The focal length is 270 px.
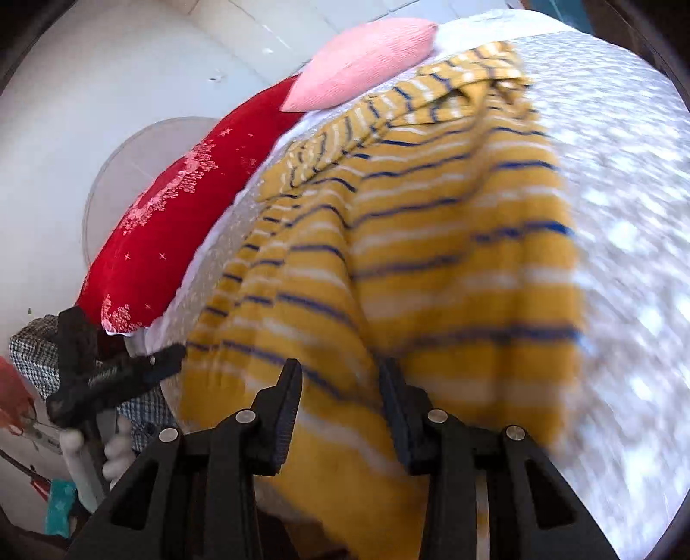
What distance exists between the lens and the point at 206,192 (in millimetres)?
568

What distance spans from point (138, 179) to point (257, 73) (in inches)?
55.21

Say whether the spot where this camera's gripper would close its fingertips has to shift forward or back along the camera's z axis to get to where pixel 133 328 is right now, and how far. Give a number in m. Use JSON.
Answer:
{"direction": "forward", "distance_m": 0.377}

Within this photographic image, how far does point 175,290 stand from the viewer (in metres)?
0.561

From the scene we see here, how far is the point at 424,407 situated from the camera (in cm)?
7.6

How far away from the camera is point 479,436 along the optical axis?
0.207ft

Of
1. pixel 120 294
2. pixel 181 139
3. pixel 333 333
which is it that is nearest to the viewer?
pixel 333 333

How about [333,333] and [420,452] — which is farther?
[333,333]

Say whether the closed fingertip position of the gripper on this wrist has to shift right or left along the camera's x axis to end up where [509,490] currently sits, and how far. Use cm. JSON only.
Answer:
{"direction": "right", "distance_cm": 4.0}

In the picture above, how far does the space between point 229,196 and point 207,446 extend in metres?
0.682

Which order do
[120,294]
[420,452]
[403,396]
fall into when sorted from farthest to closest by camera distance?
[120,294] → [403,396] → [420,452]

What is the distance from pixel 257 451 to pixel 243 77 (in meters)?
2.455

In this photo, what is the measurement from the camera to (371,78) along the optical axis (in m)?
0.454

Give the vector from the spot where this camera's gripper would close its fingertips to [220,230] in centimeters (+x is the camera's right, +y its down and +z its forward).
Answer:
(-24.9, -16.7, 36.3)

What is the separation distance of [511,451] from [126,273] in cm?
71.6

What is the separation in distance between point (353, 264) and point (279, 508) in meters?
0.141

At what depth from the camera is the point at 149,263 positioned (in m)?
0.503

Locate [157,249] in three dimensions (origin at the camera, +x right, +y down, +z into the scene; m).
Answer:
(-0.434, -0.105, 0.510)

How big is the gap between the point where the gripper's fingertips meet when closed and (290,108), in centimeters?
65.8

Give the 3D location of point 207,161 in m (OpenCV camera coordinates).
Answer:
(-0.351, -0.347, 0.564)

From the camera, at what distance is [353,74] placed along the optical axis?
0.437m

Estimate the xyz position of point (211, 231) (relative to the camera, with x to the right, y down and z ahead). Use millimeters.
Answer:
(-314, -152, 573)

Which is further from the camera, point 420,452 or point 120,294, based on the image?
point 120,294

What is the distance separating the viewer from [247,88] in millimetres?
1560

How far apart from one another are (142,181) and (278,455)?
169.8cm

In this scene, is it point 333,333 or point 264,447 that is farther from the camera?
point 333,333

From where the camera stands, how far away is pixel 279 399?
8.1 cm
